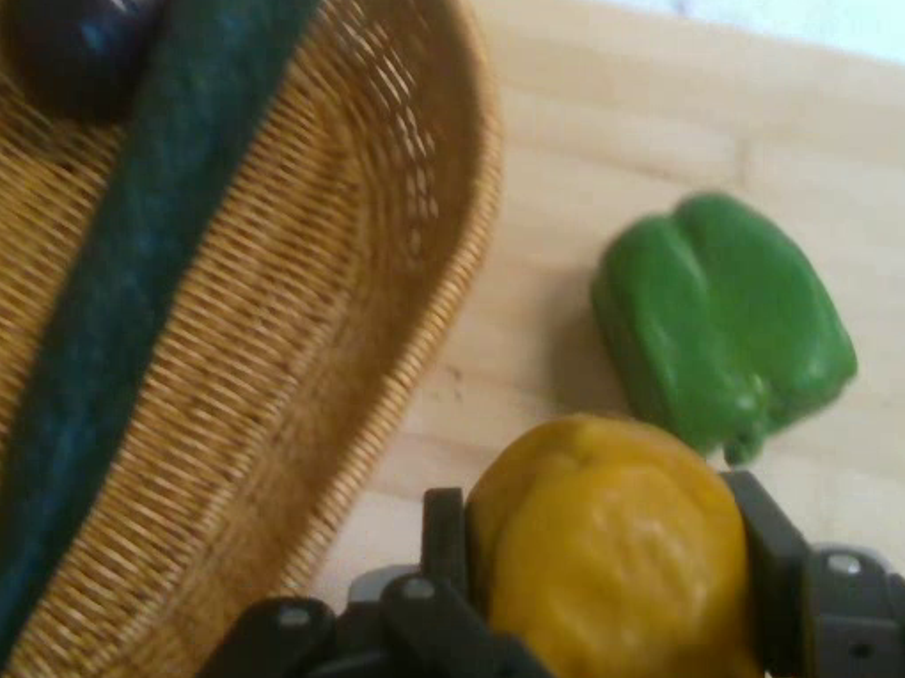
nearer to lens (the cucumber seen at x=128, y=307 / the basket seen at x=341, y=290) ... the cucumber
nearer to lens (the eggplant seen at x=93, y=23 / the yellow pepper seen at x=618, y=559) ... the yellow pepper
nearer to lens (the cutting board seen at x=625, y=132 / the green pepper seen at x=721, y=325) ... the green pepper
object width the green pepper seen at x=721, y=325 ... 69 mm
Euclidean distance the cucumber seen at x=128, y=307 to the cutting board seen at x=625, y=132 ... 196 mm
